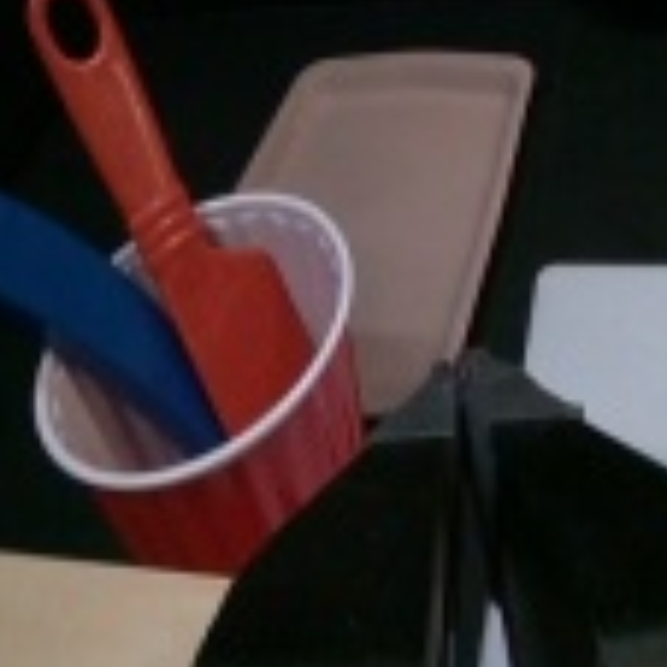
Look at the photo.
Q1. Can you tell how far the spot at pixel (652,587) is from the camera, in cm? Number only.
A1. 7.8

Q2. How far does the spot at pixel (38,103) lie from the point of view of this shot, in cm? Number only.
A2. 63.8

Q3. For this image, determine the depth of the spot at pixel (475,2). Measure in cm. Number only.
A3. 58.3

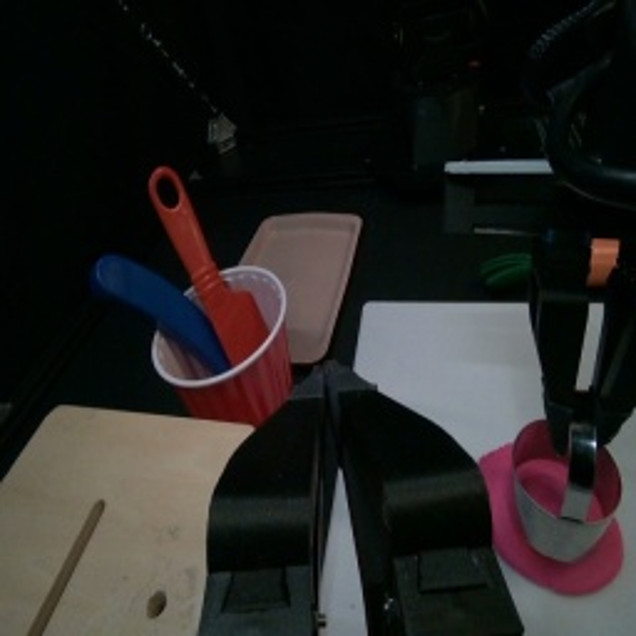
Q4. Can you tell how far the spot at pixel (137,284) is from the camera, in cm? Number only.
A4. 26.8

Q5. How far does the spot at pixel (214,103) lie from the point of view of this shot, in cm? Number only.
A5. 78.4

Q6. For this image, determine the depth of the spot at pixel (219,105). Measure in cm. Number only.
A6. 79.9

